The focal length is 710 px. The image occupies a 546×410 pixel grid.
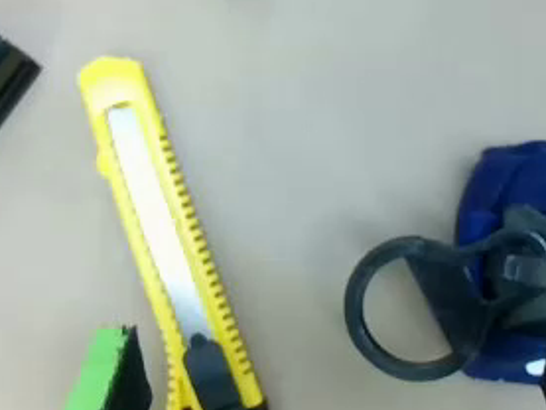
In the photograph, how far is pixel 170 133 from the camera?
0.245m

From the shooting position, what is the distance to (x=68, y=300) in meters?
0.241

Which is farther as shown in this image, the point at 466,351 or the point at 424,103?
the point at 424,103

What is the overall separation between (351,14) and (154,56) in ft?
0.236

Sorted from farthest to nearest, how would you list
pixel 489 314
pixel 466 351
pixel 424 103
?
pixel 424 103 → pixel 466 351 → pixel 489 314

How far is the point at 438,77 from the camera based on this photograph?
0.253m

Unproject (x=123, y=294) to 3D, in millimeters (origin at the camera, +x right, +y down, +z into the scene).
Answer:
(-51, 31, 242)

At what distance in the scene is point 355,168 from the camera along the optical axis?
0.250m

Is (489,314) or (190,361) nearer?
(489,314)

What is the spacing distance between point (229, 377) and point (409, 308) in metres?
0.067

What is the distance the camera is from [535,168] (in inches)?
7.73

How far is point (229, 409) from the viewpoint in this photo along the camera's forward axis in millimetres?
235

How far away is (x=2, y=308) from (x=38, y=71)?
0.084 meters

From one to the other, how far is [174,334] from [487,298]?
105 millimetres

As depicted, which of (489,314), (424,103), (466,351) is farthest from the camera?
(424,103)

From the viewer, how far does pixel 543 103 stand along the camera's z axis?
0.256 m

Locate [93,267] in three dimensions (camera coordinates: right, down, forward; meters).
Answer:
(-0.062, 0.022, 0.242)

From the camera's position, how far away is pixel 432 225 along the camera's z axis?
251mm

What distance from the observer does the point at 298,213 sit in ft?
0.812

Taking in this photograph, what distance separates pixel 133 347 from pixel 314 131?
131 millimetres

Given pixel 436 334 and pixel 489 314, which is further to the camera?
pixel 436 334

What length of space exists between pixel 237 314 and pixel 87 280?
53 mm

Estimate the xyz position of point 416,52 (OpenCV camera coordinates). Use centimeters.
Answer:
(5.2, -5.5, 25.3)
